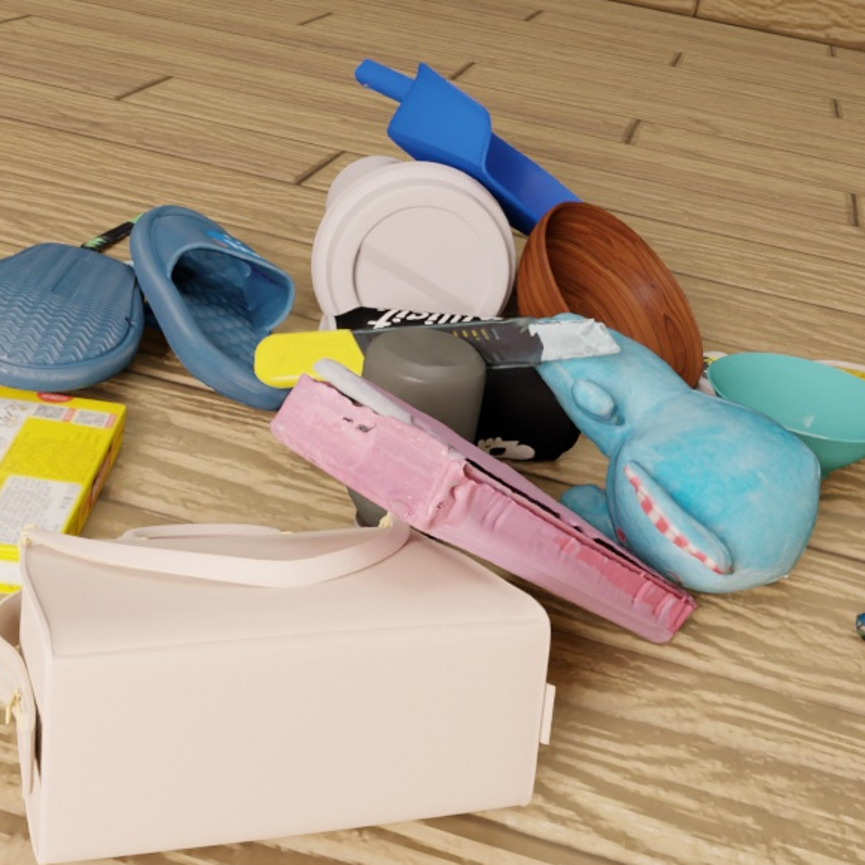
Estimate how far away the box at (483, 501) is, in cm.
57.6
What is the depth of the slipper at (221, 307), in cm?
84.6
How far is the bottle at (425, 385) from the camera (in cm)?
66.6
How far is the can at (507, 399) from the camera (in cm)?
77.5
